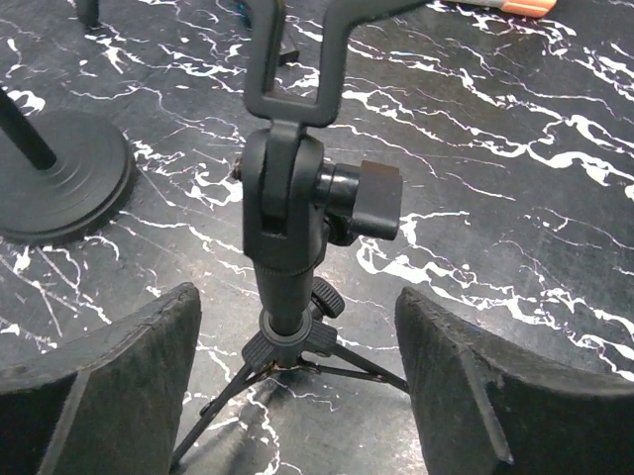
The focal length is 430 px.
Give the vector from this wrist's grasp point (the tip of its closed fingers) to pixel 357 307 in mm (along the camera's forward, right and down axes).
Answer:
(129, 33, 26)

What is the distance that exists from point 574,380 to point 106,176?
0.30m

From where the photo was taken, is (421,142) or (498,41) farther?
(498,41)

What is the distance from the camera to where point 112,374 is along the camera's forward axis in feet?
0.25

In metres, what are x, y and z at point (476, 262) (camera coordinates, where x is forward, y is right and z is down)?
(0.297, 0.110, 0.017)

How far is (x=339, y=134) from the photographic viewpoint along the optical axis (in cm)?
34.3

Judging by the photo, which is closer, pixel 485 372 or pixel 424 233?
pixel 485 372

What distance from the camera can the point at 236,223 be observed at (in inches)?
11.87

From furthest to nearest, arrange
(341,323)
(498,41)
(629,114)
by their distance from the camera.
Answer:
(498,41), (629,114), (341,323)

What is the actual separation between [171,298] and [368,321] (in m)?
0.17

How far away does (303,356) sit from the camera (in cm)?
25.9

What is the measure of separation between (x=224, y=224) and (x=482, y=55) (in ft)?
0.92

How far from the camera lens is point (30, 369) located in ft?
0.24

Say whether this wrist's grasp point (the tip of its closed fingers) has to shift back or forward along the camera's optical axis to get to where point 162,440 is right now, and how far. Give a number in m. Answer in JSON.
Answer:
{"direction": "back", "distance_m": 0.044}

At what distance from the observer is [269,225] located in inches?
3.75

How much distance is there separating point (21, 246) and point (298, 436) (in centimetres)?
22.5

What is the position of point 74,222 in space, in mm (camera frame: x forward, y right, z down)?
(281, -163, -10)

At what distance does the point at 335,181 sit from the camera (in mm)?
87

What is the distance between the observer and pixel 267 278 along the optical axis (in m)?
0.12

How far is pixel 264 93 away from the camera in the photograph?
0.08m

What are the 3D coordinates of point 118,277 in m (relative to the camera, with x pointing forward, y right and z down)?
(0.279, -0.132, 0.027)

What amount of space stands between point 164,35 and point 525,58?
12.96 inches

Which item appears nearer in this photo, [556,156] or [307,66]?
[556,156]

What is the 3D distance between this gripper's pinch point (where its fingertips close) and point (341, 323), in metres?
0.13

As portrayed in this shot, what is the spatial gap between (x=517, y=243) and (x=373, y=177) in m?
0.26

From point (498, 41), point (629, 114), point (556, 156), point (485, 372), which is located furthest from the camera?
point (498, 41)

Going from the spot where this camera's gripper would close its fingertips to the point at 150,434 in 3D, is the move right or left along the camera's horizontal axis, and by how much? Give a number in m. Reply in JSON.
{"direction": "left", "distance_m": 0.031}
